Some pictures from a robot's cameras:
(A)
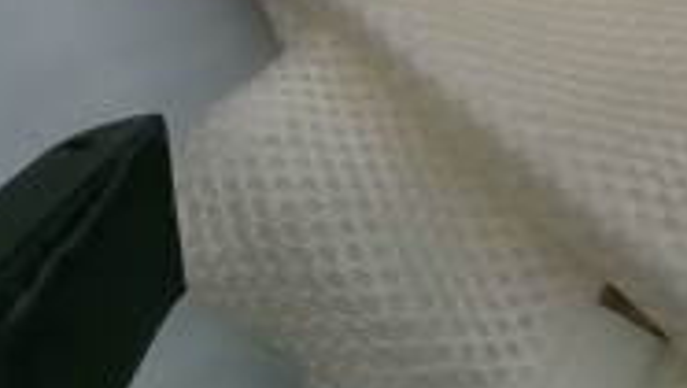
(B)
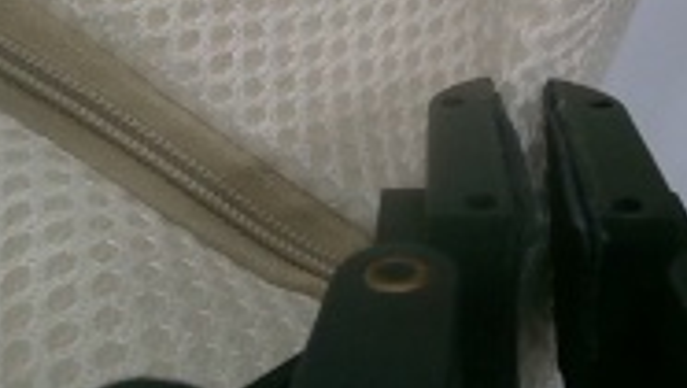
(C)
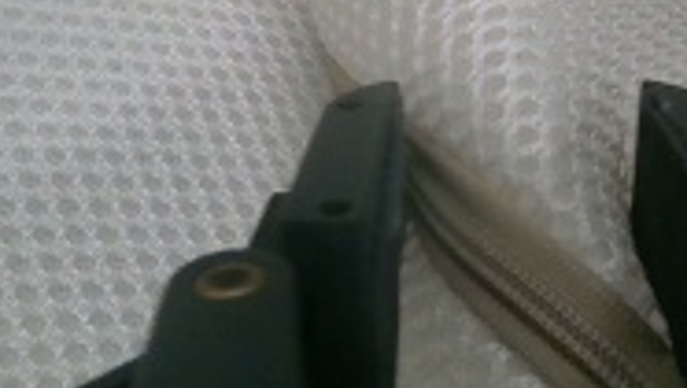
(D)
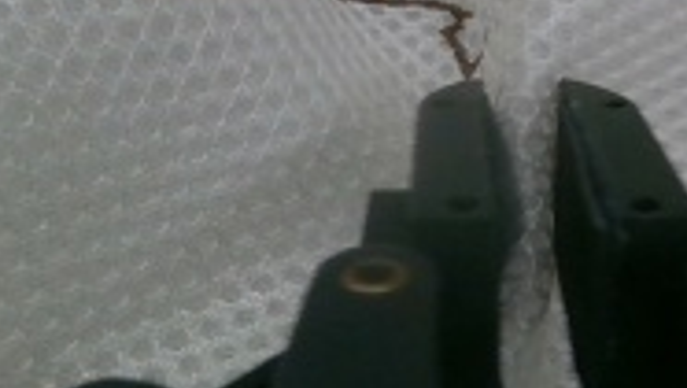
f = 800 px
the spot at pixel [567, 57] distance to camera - 9 cm
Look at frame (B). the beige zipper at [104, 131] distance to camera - 15 cm
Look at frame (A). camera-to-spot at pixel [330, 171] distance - 13 cm
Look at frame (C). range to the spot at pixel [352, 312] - 8 cm
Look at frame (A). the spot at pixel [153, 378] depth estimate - 16 cm
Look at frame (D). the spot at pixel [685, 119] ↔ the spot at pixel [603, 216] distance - 3 cm
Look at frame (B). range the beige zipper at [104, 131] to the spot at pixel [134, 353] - 4 cm
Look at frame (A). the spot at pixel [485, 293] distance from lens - 12 cm
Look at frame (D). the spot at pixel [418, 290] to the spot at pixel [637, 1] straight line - 5 cm
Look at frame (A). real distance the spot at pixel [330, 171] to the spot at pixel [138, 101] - 7 cm
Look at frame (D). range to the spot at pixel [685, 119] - 10 cm
